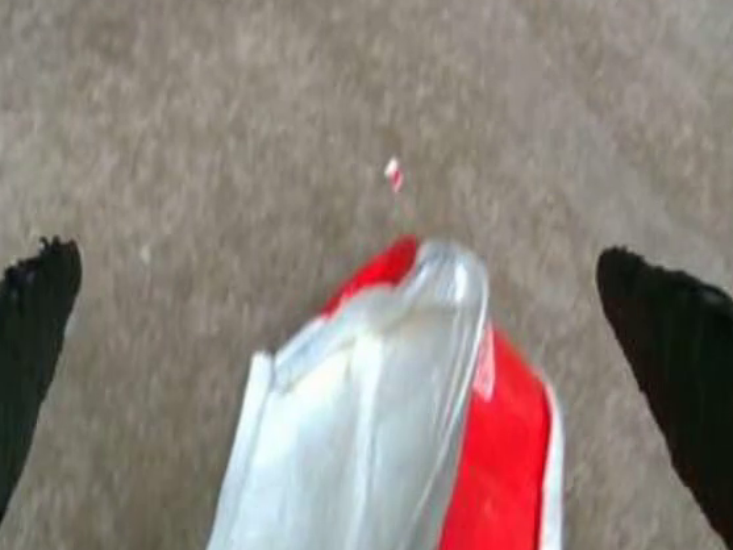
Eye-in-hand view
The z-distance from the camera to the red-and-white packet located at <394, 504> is 6 inches.
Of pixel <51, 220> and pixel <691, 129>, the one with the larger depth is pixel <691, 129>.
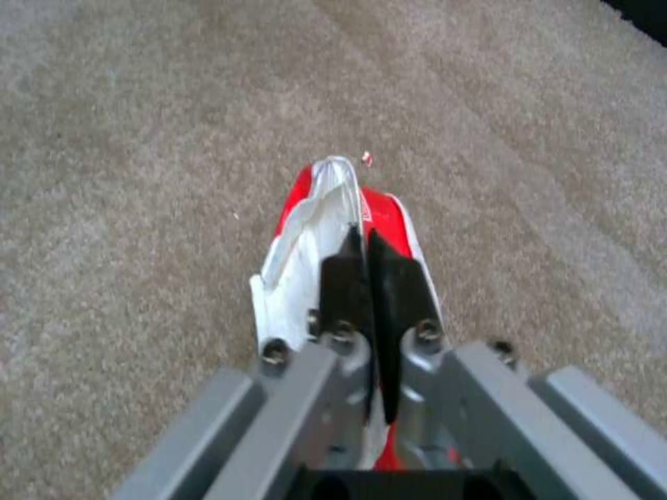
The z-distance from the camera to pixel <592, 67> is 15 inches.
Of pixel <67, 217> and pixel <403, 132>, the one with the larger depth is pixel <403, 132>.
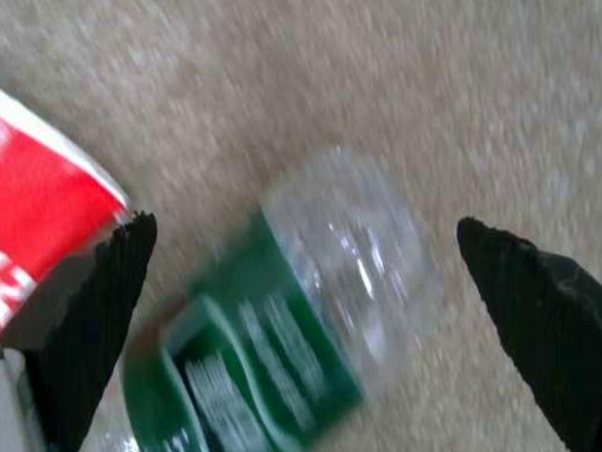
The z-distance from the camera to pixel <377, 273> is 7 inches.
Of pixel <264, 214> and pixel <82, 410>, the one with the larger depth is pixel <264, 214>.
